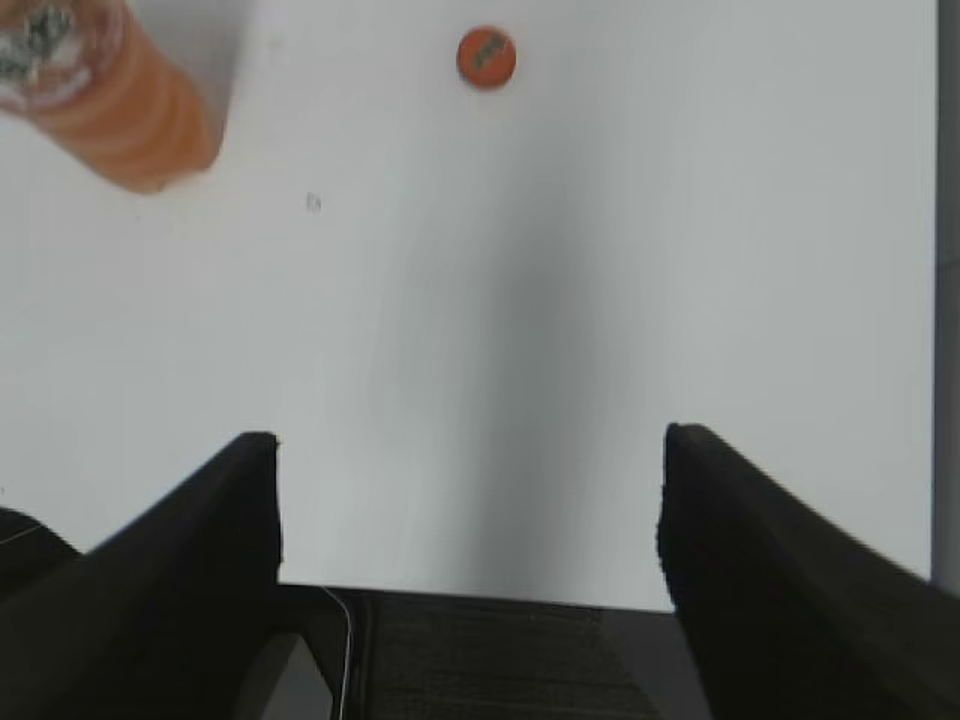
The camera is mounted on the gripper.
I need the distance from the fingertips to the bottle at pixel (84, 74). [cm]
About 20.1 centimeters straight-line.
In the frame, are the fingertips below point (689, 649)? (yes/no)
No.
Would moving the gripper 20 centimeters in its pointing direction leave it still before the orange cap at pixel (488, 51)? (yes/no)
yes
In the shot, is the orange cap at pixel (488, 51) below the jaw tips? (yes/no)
No.
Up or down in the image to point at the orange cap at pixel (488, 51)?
The answer is up.
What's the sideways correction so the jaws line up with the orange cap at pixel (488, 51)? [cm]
Looks like 1.1 centimeters right.
